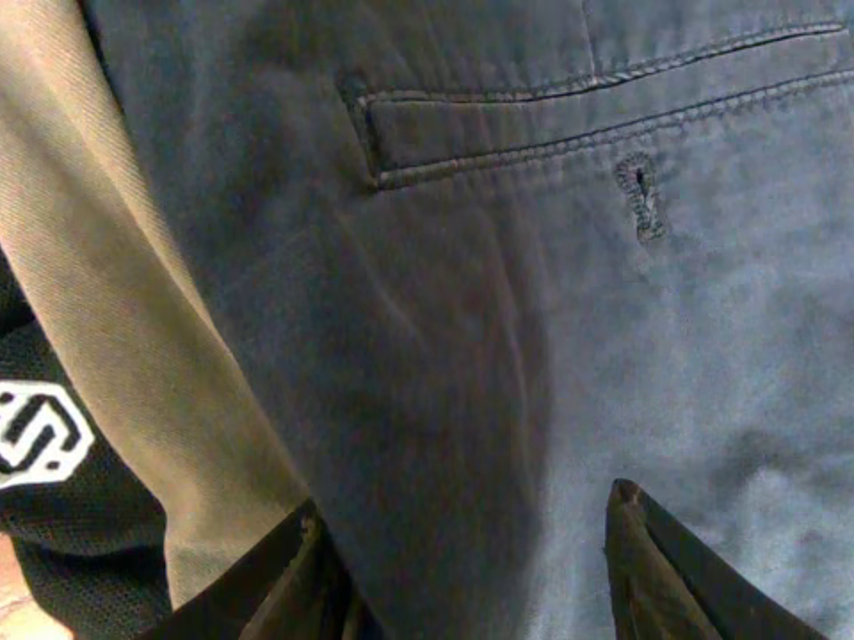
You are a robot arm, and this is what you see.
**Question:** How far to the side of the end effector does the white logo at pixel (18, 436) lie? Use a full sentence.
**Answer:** With respect to the gripper tips, the lateral displacement of the white logo at pixel (18, 436) is 7.5 cm to the left.

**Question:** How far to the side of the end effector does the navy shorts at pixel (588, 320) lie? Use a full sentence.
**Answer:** With respect to the gripper tips, the lateral displacement of the navy shorts at pixel (588, 320) is 2.4 cm to the right.

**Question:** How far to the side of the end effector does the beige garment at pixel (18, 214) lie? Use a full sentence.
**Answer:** With respect to the gripper tips, the lateral displacement of the beige garment at pixel (18, 214) is 7.0 cm to the left.

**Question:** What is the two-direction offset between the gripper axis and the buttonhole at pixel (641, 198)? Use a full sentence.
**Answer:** Aligning the claw with the buttonhole at pixel (641, 198) in the gripper frame takes 3.6 cm to the right and 4.2 cm up.

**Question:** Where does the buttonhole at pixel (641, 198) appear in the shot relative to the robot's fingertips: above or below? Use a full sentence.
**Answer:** In the shot, the buttonhole at pixel (641, 198) is above the robot's fingertips.

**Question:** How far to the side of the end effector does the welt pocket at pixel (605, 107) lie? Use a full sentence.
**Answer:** With respect to the gripper tips, the lateral displacement of the welt pocket at pixel (605, 107) is 2.8 cm to the right.

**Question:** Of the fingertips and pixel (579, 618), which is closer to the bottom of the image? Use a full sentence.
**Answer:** Pixel (579, 618) is nearer the bottom of the image than the fingertips.

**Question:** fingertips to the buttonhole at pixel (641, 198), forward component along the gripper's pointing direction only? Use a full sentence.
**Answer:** In the gripper's forward direction, the gap from the tips to the buttonhole at pixel (641, 198) measures 5.5 cm.

